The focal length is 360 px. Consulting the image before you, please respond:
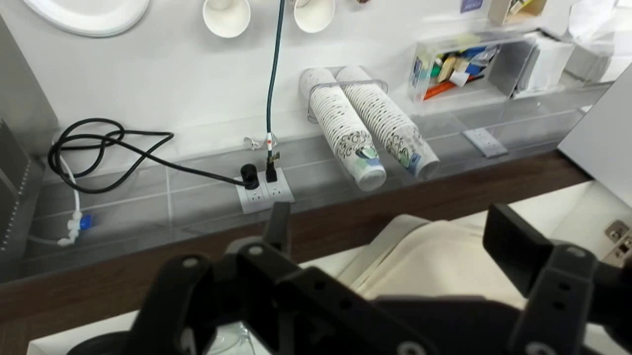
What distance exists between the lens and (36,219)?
71.2 cm

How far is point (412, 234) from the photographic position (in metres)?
0.29

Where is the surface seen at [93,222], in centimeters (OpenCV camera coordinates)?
(-45.8, 8.9, 73.8)

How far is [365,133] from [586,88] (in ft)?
3.06

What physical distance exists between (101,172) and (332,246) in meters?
0.70

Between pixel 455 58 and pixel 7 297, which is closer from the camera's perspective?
pixel 7 297

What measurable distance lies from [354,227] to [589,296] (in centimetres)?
27.0

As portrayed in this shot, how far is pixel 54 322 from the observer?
0.908 ft

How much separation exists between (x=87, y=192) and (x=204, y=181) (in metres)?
0.23

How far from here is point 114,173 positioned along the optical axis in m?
0.83

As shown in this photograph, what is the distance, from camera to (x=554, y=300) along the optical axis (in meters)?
0.09

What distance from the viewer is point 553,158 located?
44.7cm

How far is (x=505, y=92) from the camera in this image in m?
1.16

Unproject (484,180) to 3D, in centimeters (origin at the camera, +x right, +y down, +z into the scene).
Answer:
(19.0, 0.1, 41.4)

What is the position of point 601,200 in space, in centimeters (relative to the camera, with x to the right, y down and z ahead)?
(33.2, 2.5, 42.5)

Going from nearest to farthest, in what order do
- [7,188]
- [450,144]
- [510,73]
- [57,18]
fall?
[7,188] < [57,18] < [450,144] < [510,73]

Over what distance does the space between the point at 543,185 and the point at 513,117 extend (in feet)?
2.60

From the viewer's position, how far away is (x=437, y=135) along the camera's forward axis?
3.346ft

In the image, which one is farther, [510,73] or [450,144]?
[510,73]

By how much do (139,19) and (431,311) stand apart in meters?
0.83

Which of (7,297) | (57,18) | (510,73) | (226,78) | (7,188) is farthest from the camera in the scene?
(510,73)

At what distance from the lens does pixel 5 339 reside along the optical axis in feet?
0.87

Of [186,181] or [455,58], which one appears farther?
[455,58]
